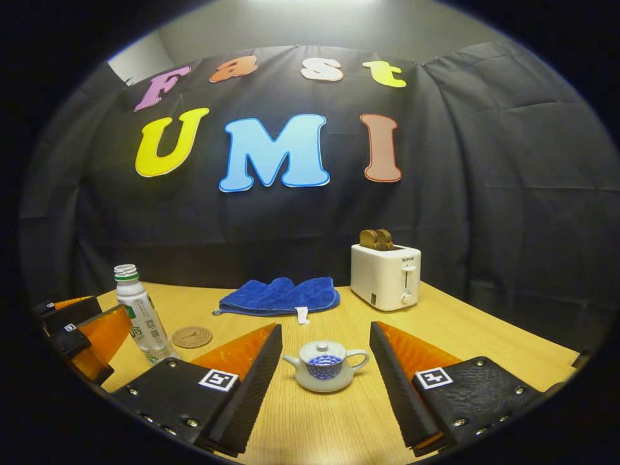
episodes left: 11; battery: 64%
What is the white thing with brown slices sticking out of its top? a toaster
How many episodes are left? 11 episodes
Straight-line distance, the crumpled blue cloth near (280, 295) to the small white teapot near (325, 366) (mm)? approx. 347 mm
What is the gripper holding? nothing
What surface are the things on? a light wooden table
